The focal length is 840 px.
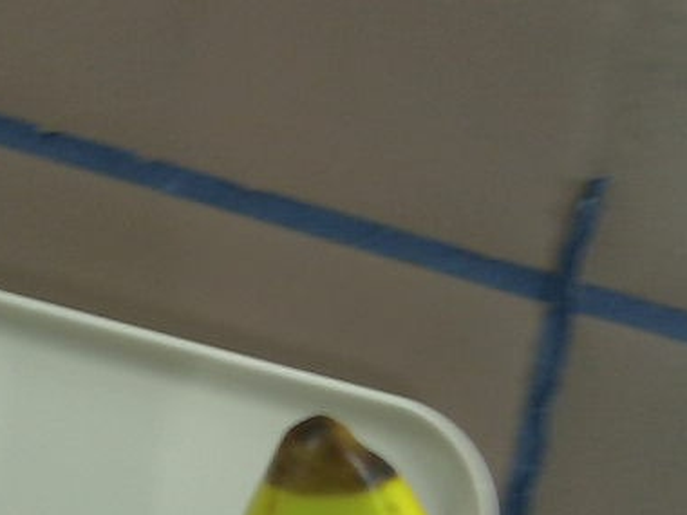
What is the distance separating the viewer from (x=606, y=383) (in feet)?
0.858

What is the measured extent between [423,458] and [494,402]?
0.027 m

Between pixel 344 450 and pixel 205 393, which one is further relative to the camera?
pixel 205 393

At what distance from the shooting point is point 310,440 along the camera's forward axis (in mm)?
120

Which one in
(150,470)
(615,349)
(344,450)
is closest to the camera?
(344,450)

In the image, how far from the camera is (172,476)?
24.3 cm

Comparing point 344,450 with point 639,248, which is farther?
point 639,248

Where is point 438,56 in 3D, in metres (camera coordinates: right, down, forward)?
(0.029, -0.061, 0.266)

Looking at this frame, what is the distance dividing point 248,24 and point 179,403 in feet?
0.384

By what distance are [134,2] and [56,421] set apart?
12.9 cm

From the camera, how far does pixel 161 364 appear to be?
0.246 meters

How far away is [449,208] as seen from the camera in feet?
0.860

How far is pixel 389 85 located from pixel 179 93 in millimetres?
64

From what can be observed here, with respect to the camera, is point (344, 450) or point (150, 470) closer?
point (344, 450)

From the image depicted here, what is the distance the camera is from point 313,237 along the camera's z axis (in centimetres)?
25.7

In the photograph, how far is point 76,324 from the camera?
0.244 m

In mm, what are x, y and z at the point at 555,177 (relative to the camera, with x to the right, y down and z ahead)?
(64, -24, 266)

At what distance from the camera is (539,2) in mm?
271

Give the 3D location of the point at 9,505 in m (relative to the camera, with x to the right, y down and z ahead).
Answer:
(-0.099, 0.073, 0.237)

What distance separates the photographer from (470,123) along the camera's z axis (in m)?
0.265

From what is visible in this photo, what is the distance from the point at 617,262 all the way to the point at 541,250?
0.077ft

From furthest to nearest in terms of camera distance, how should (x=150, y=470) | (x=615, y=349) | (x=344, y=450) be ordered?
(x=615, y=349) > (x=150, y=470) > (x=344, y=450)

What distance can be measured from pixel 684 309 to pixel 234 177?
143 mm
